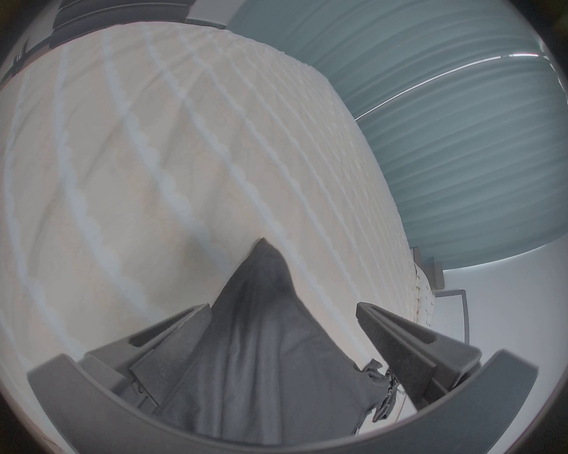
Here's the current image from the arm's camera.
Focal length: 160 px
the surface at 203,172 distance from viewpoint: 149 millimeters
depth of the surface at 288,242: 204 millimeters
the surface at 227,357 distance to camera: 109 millimeters
